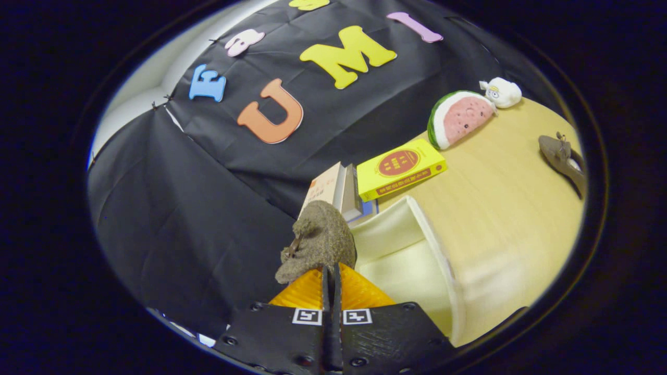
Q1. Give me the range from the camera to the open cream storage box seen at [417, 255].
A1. 30.8 cm

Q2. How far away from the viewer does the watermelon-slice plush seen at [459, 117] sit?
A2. 37.2 cm

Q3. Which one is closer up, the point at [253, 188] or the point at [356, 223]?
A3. the point at [356, 223]

